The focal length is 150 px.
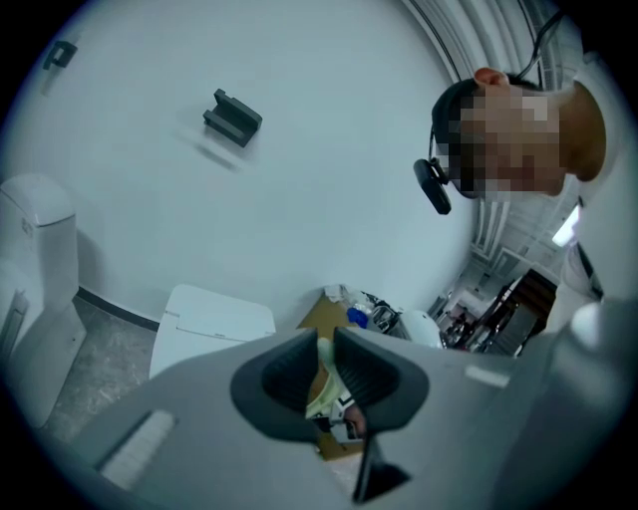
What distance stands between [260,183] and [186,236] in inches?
13.88

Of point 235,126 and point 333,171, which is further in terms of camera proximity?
point 333,171

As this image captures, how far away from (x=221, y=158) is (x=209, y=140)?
0.078 metres

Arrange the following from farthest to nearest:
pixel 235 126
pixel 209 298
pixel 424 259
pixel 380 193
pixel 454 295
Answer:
pixel 454 295, pixel 424 259, pixel 380 193, pixel 209 298, pixel 235 126

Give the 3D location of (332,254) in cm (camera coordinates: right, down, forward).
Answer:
(5.7, -0.3, 82.2)

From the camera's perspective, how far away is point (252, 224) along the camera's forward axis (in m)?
0.566

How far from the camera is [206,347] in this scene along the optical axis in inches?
12.96

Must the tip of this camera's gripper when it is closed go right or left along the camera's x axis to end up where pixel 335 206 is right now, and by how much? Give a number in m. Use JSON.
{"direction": "right", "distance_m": 0.056}

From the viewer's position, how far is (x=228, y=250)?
56.5 centimetres

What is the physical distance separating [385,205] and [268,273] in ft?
2.468

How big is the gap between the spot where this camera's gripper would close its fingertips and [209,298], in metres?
0.570

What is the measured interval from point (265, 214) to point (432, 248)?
1655 mm

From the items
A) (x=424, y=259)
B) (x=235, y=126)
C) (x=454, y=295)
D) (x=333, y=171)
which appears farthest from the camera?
(x=454, y=295)

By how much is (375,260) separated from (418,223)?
496mm

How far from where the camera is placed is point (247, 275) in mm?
653

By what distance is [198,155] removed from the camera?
367 millimetres

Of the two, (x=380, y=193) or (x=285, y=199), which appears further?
(x=380, y=193)

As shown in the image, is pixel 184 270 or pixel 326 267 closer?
pixel 184 270

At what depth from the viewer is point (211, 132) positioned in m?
0.351

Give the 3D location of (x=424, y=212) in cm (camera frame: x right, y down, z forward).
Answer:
(82.3, -34.3, 105.3)

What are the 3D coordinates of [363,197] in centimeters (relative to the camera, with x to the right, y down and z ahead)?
(21.5, -30.0, 73.9)

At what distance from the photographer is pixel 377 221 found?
858 mm

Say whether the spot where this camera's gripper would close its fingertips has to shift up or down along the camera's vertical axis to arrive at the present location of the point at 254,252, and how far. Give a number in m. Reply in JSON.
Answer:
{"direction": "up", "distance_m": 0.065}

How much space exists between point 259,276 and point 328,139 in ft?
2.240

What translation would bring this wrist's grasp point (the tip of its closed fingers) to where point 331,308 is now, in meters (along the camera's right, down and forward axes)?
(0.046, 0.251, 0.718)

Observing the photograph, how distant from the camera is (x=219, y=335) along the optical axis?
39.0 cm

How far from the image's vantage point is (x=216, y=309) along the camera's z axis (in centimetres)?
45.8
